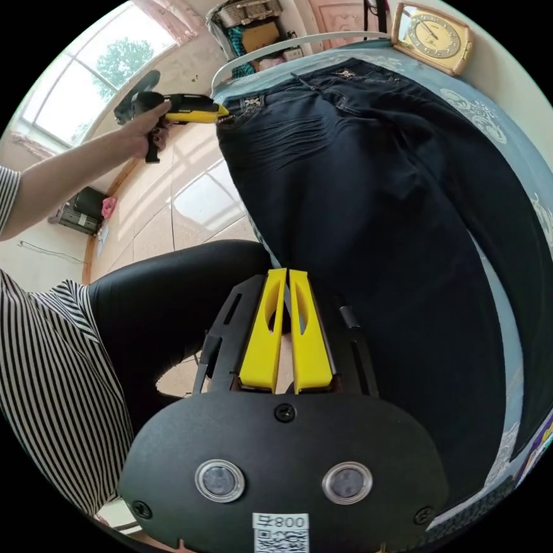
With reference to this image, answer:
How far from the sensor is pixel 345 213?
18.8 cm

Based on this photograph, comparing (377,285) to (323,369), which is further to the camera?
(377,285)

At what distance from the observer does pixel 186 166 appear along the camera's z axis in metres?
1.222

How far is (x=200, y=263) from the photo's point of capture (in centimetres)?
21.6

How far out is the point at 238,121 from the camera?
0.872 feet

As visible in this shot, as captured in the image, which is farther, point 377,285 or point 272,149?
point 272,149

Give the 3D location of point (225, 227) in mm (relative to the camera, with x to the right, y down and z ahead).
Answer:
(-275, -262, 903)

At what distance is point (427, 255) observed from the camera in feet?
0.500

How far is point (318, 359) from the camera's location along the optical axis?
0.212 feet

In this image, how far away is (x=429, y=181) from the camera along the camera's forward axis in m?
0.159

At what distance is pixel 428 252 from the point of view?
152 mm

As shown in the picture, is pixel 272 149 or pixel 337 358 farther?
pixel 272 149

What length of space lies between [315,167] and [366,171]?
0.069m

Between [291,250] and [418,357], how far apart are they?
19.1 cm

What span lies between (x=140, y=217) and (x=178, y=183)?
53.1 centimetres

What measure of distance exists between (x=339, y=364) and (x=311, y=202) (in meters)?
0.189

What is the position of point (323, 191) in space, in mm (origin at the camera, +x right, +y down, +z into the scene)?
(57, -107, 201)

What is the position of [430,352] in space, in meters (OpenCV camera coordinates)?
(0.168, 0.084, 0.135)

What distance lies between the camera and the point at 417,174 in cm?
16.6

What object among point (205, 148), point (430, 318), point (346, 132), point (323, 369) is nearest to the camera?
point (323, 369)

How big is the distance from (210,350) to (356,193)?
0.712ft

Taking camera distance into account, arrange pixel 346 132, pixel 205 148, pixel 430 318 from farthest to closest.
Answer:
pixel 205 148 → pixel 346 132 → pixel 430 318

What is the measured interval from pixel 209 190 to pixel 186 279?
3.418ft
